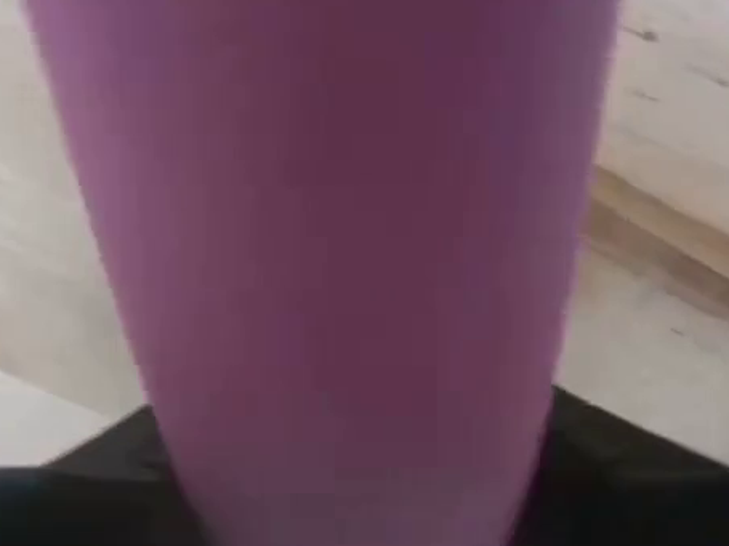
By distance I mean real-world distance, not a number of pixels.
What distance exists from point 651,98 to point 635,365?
5.3cm

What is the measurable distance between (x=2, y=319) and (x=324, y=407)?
0.085 meters

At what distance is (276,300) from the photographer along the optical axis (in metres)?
0.053

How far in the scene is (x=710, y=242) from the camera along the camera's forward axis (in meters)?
0.104

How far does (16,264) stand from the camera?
98 mm

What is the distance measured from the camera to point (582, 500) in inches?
2.64

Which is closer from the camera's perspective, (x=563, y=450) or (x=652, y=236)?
(x=563, y=450)

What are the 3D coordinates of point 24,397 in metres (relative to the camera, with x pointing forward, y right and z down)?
(0.110, -0.078, 0.029)

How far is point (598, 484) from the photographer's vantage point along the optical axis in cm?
6.4

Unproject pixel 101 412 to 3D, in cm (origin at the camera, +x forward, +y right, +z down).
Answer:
(11.2, -6.0, 3.2)

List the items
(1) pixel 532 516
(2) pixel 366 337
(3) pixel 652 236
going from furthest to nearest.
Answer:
1. (3) pixel 652 236
2. (1) pixel 532 516
3. (2) pixel 366 337

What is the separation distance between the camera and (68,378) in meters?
0.109

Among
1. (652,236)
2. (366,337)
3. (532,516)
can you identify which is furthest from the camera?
(652,236)

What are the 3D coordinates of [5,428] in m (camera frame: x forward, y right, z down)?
(0.113, -0.085, 0.037)

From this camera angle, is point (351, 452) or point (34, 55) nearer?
point (351, 452)

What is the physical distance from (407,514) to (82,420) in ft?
0.274

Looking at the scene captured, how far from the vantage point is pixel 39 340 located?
105 mm

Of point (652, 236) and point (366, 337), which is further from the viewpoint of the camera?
point (652, 236)

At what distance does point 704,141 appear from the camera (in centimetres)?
9.7

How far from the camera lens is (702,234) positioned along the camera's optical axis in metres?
0.104

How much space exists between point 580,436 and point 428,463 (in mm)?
20

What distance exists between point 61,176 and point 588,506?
0.327 feet

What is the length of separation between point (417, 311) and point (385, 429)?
16mm
